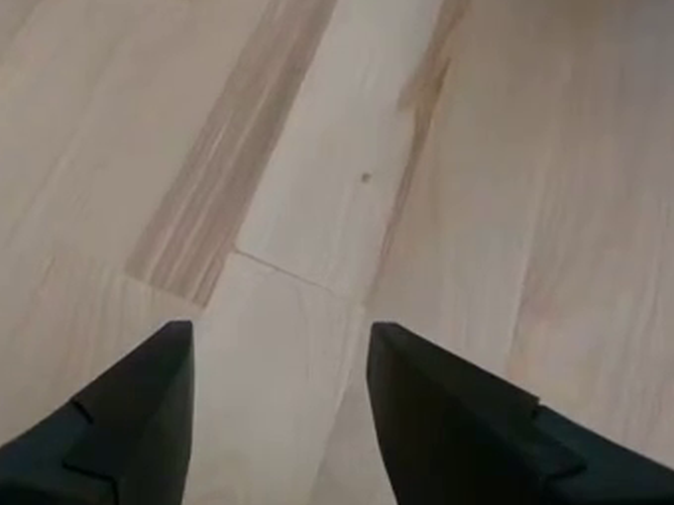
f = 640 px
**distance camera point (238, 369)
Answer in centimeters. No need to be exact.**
19

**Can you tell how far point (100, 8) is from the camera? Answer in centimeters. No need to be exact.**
21

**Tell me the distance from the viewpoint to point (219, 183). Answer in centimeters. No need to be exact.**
21

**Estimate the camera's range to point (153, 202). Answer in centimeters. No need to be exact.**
20

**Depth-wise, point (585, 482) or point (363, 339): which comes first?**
point (585, 482)

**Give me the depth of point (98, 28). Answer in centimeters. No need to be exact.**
21

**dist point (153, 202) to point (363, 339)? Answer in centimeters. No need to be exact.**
8

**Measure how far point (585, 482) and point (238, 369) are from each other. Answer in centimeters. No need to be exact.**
14

